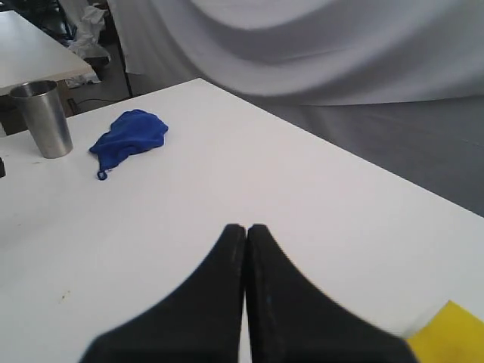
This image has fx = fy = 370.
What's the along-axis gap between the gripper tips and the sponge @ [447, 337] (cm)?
18.9
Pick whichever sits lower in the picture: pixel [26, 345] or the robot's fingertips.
pixel [26, 345]
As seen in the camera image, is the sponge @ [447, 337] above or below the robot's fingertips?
below
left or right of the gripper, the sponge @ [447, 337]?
right
